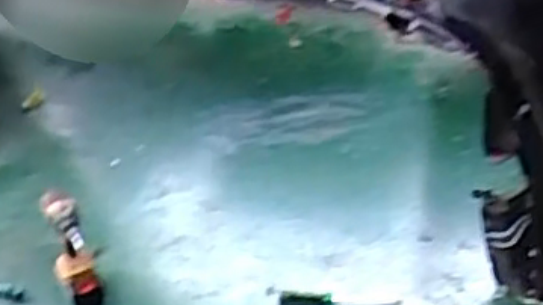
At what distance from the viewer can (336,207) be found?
2212 millimetres

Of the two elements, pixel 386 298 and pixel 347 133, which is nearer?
pixel 386 298

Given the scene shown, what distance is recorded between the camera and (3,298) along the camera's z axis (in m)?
1.980

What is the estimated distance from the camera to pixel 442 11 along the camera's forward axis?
157.3 cm

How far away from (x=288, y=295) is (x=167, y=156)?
0.616 meters

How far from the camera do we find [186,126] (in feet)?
8.016

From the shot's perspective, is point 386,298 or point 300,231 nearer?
point 386,298

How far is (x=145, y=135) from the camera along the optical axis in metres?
2.481

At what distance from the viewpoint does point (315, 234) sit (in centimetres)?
220.2

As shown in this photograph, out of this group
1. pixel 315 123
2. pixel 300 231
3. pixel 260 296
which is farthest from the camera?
pixel 315 123

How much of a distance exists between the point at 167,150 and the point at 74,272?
549 mm

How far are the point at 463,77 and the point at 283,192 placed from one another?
0.584 metres

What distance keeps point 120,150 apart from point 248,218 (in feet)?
1.467

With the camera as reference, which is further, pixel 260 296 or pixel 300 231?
pixel 300 231

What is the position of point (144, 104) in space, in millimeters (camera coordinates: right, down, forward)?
(-365, -135, 2634)

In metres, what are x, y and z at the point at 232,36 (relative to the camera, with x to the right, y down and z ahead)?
(-0.111, -0.324, 2.599)

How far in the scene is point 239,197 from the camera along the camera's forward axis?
7.489 ft

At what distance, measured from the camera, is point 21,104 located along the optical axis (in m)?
2.549

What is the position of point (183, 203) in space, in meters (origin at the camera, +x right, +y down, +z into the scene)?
(-0.220, 0.128, 2.272)

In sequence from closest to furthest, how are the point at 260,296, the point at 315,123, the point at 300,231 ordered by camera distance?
the point at 260,296
the point at 300,231
the point at 315,123

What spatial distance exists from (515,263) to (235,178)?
0.818 meters

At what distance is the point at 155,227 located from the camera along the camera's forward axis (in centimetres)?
221.2

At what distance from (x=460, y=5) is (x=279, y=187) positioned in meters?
0.795
